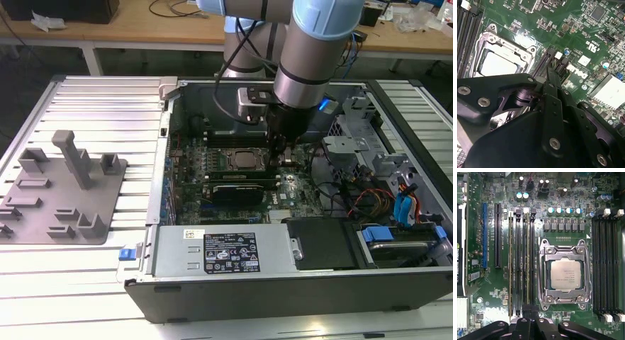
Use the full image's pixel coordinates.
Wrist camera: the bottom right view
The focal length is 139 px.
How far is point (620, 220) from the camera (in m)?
0.210
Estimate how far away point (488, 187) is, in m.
0.201
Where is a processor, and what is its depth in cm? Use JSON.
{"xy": [564, 274], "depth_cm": 19.6}
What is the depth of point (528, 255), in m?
0.200
